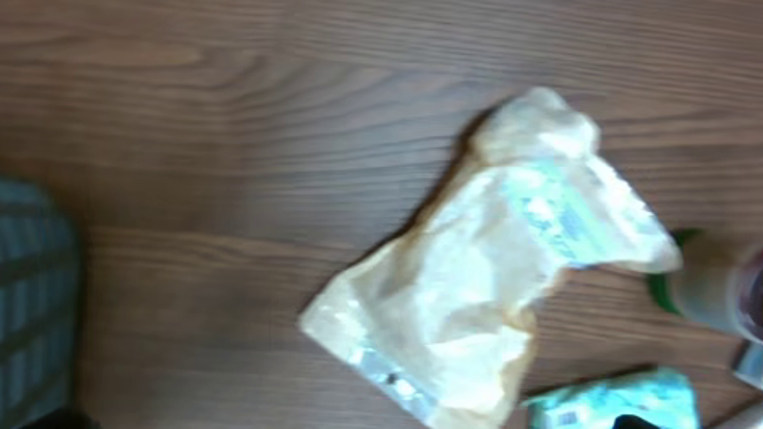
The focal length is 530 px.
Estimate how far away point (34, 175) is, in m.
0.34
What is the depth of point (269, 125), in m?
0.35
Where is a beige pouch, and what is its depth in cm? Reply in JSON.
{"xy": [420, 316], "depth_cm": 34.1}
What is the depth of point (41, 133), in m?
0.34
